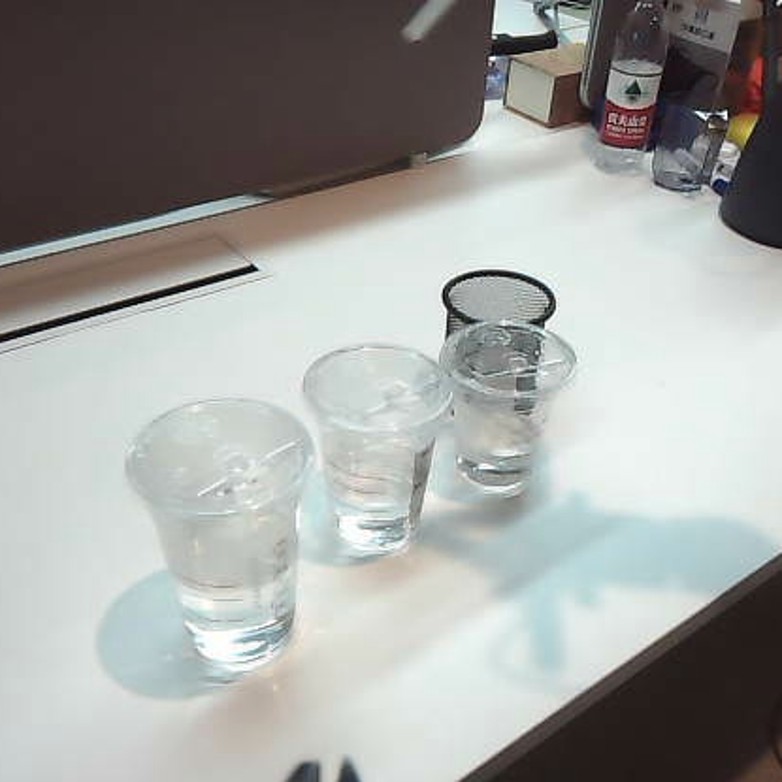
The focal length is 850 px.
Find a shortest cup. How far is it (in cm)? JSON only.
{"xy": [509, 366], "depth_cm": 60.1}
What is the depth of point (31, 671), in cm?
50.8
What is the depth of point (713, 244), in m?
1.003
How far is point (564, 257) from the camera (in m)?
0.957
